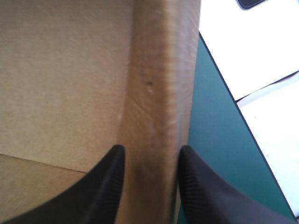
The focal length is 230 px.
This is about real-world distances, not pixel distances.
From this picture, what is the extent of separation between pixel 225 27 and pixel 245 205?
252 millimetres

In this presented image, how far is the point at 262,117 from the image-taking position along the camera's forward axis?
280 mm

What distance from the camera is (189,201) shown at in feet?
0.311

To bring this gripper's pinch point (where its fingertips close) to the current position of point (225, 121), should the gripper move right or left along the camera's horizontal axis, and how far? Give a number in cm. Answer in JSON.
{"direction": "right", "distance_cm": 8.9}

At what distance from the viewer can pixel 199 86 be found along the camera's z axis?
27.4cm

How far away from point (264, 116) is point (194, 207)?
23.1 centimetres

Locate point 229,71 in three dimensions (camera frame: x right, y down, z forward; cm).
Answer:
(9.8, -3.7, 28.2)

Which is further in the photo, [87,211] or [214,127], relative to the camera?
[214,127]

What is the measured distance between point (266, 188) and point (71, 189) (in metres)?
0.259

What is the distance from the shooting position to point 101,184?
8.1cm

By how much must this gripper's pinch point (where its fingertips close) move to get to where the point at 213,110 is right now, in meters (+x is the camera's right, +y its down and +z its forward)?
(0.075, -0.021, 0.151)

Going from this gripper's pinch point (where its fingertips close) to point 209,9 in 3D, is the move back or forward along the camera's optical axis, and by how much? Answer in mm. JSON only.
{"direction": "forward", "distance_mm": 160}

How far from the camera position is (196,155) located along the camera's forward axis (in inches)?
4.17

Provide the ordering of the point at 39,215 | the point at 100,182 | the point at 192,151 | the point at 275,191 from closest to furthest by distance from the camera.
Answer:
the point at 39,215, the point at 100,182, the point at 192,151, the point at 275,191

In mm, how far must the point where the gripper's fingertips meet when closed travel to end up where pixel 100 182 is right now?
44

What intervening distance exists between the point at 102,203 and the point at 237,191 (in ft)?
0.145

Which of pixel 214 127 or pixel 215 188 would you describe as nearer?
pixel 215 188

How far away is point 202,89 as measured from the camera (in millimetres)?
274

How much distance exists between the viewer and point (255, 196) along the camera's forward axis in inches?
10.51

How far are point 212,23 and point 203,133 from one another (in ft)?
0.442

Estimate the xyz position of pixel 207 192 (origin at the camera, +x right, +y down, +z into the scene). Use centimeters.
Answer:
(2.0, 3.0, 7.7)

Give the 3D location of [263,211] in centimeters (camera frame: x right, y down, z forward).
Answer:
(3.3, 3.2, 6.7)

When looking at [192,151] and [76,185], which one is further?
[192,151]

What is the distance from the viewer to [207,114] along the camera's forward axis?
27.3 centimetres

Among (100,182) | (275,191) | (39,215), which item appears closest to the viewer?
(39,215)

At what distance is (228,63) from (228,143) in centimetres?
9.6

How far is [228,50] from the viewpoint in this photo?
28.2 centimetres
